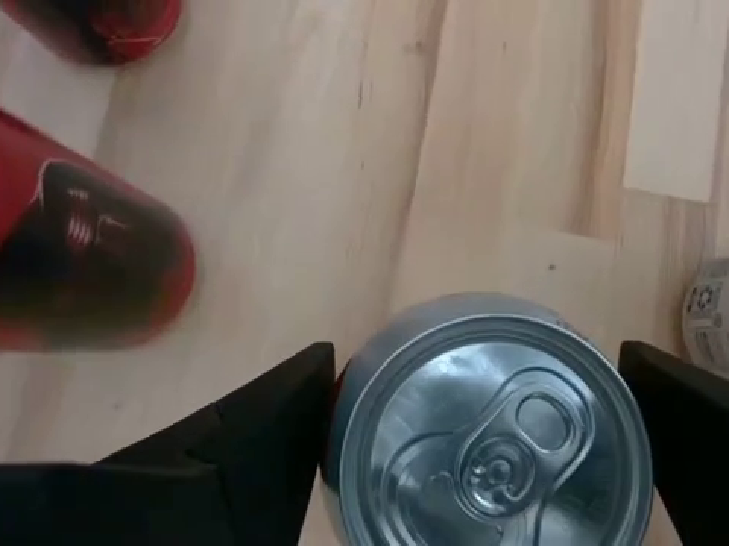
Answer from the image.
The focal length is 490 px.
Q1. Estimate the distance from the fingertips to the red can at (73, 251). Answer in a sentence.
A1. From the end effector fingertips to the red can at (73, 251) it is 109 mm.

